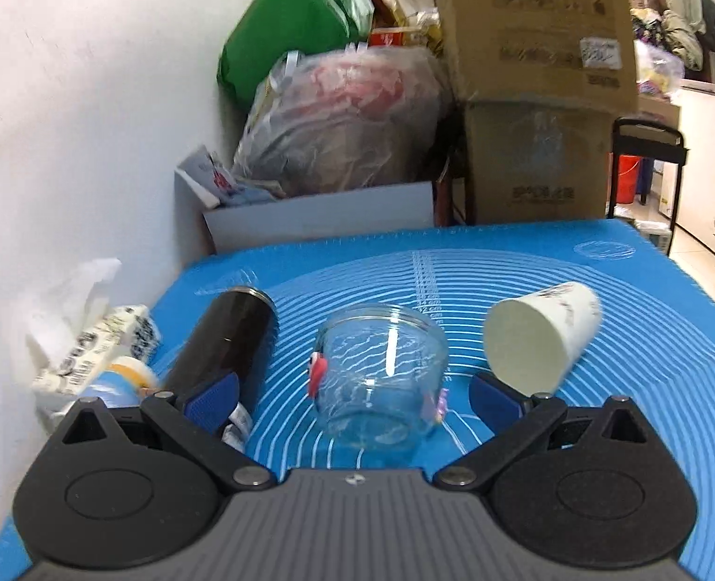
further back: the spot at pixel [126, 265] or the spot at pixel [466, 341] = The spot at pixel [126, 265]
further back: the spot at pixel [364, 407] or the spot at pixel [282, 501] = The spot at pixel [364, 407]
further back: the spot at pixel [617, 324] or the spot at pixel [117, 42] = The spot at pixel [117, 42]
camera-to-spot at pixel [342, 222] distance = 49.3 centimetres
